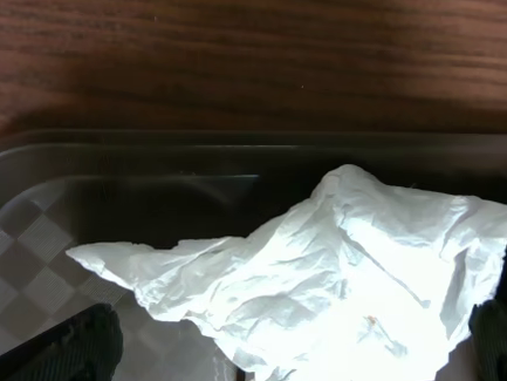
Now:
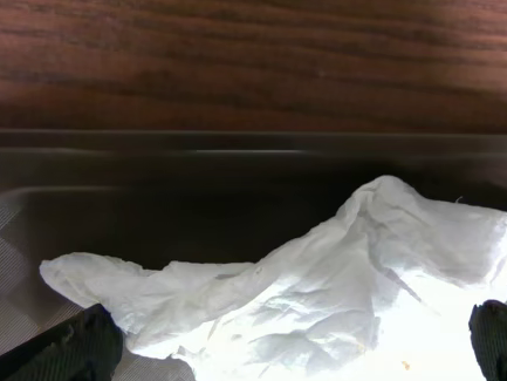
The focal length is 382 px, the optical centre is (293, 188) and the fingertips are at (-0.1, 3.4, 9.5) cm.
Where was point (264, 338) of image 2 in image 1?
[255, 299]
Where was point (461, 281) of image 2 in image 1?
[415, 250]
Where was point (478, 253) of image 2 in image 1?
[427, 227]
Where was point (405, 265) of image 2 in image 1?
[368, 237]
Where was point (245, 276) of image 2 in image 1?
[238, 249]
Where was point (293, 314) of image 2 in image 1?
[277, 279]
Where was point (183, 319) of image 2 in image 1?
[191, 287]
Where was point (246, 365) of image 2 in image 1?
[241, 320]
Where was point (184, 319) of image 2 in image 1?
[192, 287]
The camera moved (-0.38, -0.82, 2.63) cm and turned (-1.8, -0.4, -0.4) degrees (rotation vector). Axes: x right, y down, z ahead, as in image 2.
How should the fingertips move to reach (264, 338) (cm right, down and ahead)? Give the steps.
Match in image 1: (255, 299)
Lens distortion: small
With the camera's turn undone = (255, 299) rotated by (1.8, 0.4, 0.4) degrees = (257, 286)
Parallax in y = 286 − 338 = -52 px
Pixels from centre = 286 − 188 = 98 px
Depth = (focal length × move down − pixels from centre × move ahead) ÷ parallax = (382 × (-0.82) − 98 × 2.63) ÷ (-52) = (-313.24 − 257.74) ÷ (-52) = -570.98 ÷ (-52) = 11.0 cm
Right of the camera = (x − centre x) × depth ÷ focal length = (264 − 293) × 11.0 ÷ 382 = -0.8 cm
Down from the camera = (y − centre y) × depth ÷ focal length = (338 − 188) × 11.0 ÷ 382 = 4.3 cm
From the fingertips = (right, down, depth) − fingertips = (-0.8, 4.3, 11.0) − (-0.1, 3.4, 9.5) = (-0.7, 0.9, 1.5) cm
Would the fingertips close on that exact spot? maybe
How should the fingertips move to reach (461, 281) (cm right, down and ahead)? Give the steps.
Match in image 1: (415, 250)
Lens distortion: small
With the camera's turn undone = (415, 250) rotated by (1.8, 0.4, 0.4) degrees = (417, 239)
Parallax in x = 417 − 461 = -44 px
Pixels from centre = 417 − 293 = 124 px
Depth = (focal length × move right − pixels from centre × move ahead) ÷ parallax = (382 × (-0.38) − 124 × 2.63) ÷ (-44) = (-145.16 − 326.12) ÷ (-44) = -471.28 ÷ (-44) = 10.7 cm
Right of the camera = (x − centre x) × depth ÷ focal length = (461 − 293) × 10.7 ÷ 382 = 4.7 cm
Down from the camera = (y − centre y) × depth ÷ focal length = (281 − 188) × 10.7 ÷ 382 = 2.6 cm
From the fingertips = (right, down, depth) − fingertips = (4.7, 2.6, 10.7) − (-0.1, 3.4, 9.5) = (4.8, -0.8, 1.2) cm
Would the fingertips close on that exact spot? maybe
